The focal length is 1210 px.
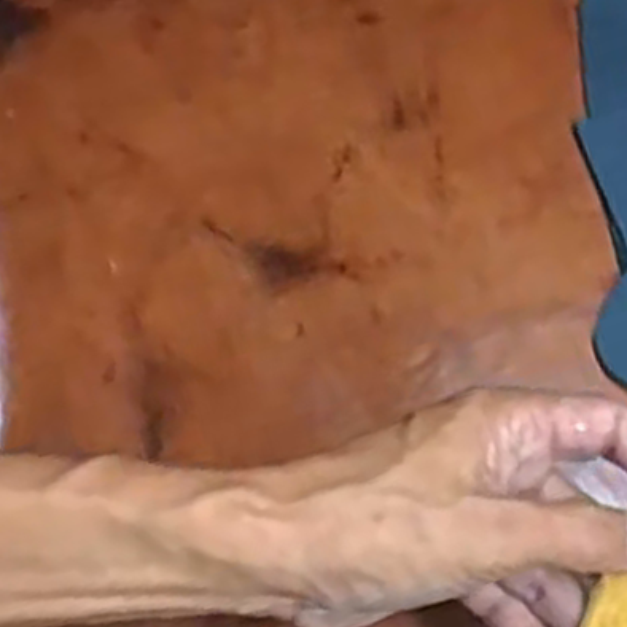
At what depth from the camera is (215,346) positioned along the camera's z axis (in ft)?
1.684

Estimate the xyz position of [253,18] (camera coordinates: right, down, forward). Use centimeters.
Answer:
(-2.7, -13.6, 57.3)

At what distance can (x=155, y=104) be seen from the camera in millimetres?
559

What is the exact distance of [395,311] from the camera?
513 mm

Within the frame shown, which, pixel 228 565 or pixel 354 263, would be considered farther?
pixel 354 263

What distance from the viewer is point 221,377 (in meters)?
0.508

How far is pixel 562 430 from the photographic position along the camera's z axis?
1.206ft

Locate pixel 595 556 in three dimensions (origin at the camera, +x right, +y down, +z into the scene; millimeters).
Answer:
(84, 72, 351)

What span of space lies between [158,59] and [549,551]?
0.321 m

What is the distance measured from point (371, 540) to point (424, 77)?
27.7 cm

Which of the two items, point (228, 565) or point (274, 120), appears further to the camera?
point (274, 120)

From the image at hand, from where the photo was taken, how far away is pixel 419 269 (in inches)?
20.41

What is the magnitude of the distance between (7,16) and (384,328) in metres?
0.234

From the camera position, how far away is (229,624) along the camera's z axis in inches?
18.27

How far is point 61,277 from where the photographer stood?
53.1 centimetres

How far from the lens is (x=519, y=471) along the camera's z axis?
365 millimetres

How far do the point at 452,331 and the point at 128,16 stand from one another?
216 mm

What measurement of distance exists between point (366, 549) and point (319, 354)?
17.8 cm

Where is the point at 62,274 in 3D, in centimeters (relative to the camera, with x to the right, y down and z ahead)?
(-10.8, -1.6, 53.1)

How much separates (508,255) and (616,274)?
1.84 inches
